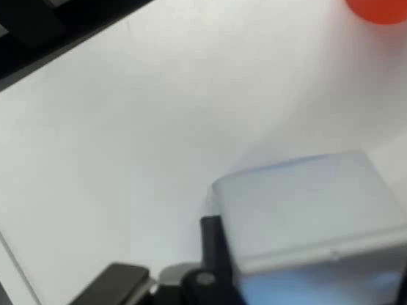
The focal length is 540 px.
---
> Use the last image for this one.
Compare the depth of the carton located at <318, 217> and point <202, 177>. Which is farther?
point <202, 177>
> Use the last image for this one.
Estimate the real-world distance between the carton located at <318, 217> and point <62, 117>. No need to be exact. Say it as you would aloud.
thirteen centimetres
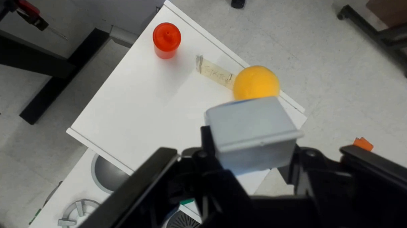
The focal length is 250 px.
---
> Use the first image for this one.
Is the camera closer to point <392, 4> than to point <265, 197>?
no
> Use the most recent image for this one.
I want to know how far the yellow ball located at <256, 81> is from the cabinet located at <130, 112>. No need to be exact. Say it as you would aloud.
twenty centimetres
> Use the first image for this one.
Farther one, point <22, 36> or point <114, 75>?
point <22, 36>
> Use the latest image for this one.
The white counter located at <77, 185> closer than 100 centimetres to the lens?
yes
